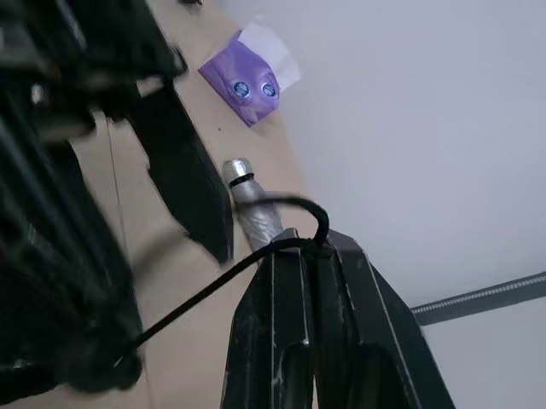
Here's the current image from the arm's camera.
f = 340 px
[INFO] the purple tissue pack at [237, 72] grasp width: 4.2 inches
